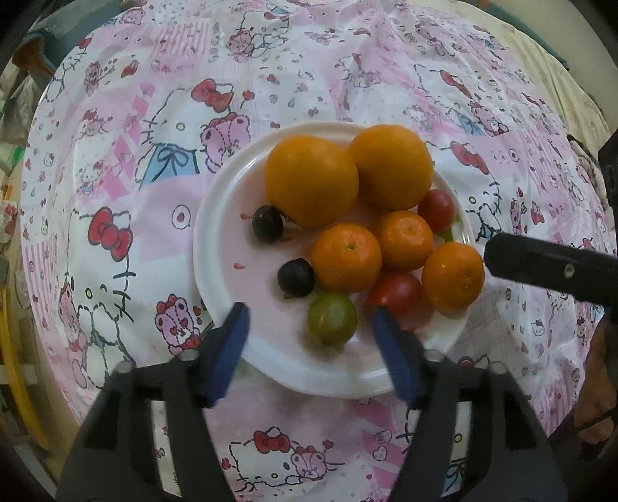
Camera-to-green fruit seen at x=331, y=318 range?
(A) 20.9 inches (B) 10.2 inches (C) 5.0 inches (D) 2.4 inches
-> C
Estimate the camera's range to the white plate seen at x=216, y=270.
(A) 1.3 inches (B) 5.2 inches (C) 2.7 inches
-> B
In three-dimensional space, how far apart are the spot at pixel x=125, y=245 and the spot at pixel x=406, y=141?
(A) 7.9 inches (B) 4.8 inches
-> A
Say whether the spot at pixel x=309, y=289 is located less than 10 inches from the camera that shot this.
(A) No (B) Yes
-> B
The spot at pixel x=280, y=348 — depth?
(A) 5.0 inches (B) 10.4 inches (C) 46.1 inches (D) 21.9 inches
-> A
